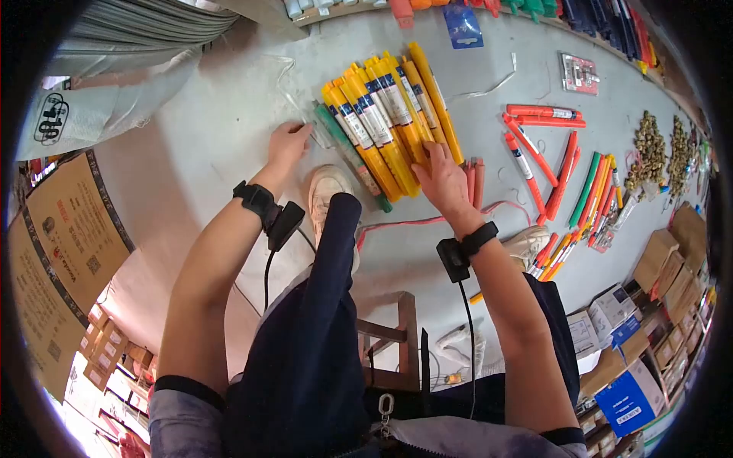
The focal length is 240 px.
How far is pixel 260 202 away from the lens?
0.871 ft

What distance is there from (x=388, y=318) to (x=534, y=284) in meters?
0.402

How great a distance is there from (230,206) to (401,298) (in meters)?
0.494

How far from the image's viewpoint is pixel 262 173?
11.13 inches

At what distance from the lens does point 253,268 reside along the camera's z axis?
533 millimetres

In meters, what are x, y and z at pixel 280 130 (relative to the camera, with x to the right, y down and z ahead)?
(-0.141, -0.157, 0.327)

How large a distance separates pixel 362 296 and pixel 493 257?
430 millimetres

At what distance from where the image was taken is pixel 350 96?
1.084 ft

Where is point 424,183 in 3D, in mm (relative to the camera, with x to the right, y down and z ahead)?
(83, -73, 347)

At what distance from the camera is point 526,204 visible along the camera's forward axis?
48.3cm

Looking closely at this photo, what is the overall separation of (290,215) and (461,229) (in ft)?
0.777

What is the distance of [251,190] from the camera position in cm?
26.0

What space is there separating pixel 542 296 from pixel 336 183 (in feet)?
1.606

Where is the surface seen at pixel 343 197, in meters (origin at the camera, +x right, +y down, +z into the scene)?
(-0.037, -0.046, 0.320)

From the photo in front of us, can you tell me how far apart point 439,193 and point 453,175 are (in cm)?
3.4

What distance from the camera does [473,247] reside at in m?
0.305

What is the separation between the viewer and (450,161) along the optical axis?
32.2 cm

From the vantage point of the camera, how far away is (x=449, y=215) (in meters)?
0.322
